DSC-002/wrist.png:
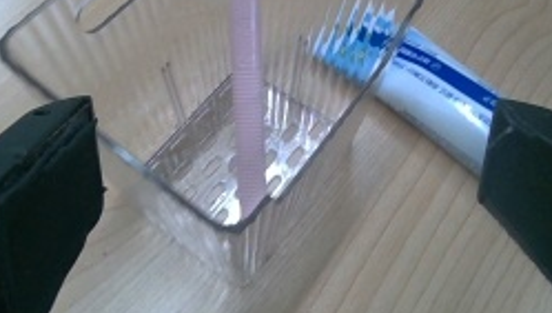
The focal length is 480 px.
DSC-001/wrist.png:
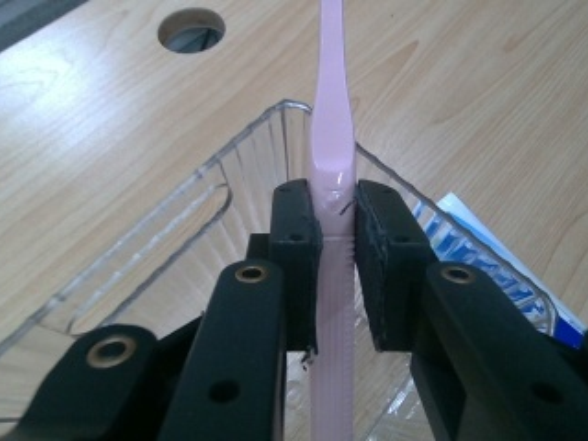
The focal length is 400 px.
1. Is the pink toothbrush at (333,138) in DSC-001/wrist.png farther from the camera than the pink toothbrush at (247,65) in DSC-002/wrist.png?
no
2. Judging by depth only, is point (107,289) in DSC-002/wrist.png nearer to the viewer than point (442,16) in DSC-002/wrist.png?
yes
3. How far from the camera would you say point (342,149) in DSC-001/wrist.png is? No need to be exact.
roughly 10 cm
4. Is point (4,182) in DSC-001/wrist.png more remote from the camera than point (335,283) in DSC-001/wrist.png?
yes
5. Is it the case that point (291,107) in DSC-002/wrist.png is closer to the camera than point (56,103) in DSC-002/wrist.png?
no
